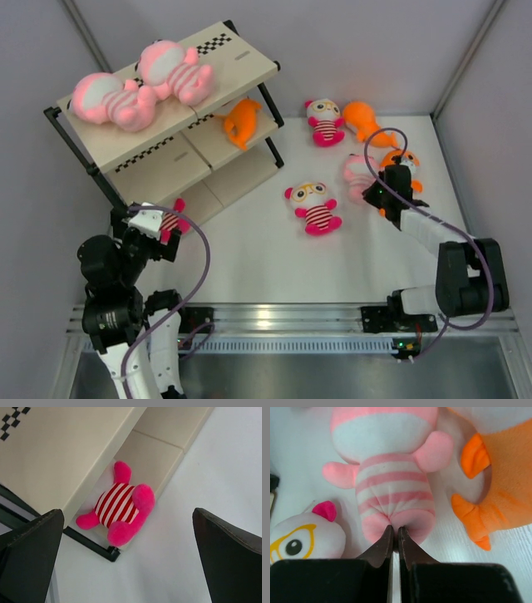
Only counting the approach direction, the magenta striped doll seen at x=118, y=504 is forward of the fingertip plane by 14 centimetres.
